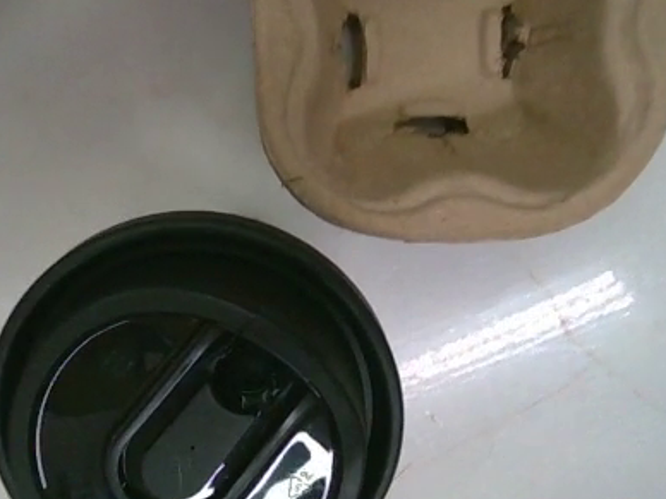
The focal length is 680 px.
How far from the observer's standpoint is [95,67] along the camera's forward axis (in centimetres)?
22.6

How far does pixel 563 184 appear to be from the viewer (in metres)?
0.190

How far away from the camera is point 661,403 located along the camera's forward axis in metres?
0.269

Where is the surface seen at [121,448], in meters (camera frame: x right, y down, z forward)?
(-0.041, 0.038, 0.124)

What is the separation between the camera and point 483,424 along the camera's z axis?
0.867ft

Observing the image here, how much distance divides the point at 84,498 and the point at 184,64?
0.498 ft

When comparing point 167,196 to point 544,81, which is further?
point 167,196

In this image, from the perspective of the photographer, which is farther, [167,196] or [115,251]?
[167,196]

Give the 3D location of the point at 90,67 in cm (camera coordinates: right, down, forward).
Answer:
(-8.3, -6.2, 22.6)

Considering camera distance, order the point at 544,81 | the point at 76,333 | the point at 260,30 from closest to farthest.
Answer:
the point at 76,333
the point at 260,30
the point at 544,81

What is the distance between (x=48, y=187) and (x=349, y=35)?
11.6 cm

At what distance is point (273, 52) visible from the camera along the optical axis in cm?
17.5

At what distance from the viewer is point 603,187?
0.186 meters

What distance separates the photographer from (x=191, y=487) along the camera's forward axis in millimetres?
127

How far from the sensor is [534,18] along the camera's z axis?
0.206 meters

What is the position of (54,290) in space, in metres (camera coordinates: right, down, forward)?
(-0.056, 0.008, 0.130)

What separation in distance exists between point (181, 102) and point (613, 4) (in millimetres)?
132

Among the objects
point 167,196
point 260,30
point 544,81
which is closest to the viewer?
point 260,30

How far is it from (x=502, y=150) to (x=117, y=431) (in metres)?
0.142

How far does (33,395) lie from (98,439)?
1.5 centimetres

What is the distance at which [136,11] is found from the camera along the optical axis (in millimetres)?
224

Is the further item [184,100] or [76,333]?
[184,100]

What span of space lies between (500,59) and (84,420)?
161mm
